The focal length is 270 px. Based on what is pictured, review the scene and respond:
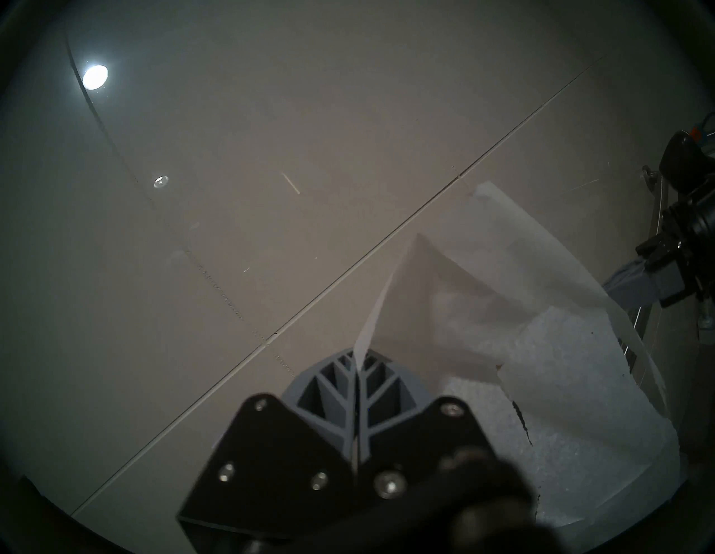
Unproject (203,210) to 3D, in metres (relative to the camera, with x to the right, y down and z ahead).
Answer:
(-0.138, -0.061, 0.233)

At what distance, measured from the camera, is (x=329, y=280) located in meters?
0.264

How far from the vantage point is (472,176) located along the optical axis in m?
0.340

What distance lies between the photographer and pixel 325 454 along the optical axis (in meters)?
0.061

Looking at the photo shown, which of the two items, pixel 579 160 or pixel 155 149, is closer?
pixel 155 149

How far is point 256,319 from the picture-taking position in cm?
23.8

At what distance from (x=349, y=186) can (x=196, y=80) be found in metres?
0.199

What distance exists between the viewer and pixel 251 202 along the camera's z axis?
248mm

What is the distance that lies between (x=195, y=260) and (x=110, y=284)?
7.7 cm

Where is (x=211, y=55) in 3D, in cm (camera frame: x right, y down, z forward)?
(-16.0, -24.5, 24.8)

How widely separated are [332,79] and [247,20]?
0.135 metres

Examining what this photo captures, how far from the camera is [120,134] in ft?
0.699

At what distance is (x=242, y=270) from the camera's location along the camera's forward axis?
9.40 inches

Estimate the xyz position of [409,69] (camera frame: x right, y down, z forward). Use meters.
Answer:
(0.071, -0.279, 0.330)

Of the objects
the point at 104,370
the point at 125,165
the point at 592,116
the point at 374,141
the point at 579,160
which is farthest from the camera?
the point at 592,116

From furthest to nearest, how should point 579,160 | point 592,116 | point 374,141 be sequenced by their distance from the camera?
point 592,116
point 579,160
point 374,141

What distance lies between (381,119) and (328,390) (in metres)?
0.312

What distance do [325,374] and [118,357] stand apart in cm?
21.2

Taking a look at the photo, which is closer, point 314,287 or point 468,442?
point 468,442

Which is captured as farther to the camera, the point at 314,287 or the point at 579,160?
the point at 579,160

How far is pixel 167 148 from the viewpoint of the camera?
0.747 ft

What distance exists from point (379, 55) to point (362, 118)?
0.370ft

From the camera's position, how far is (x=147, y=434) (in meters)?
0.196
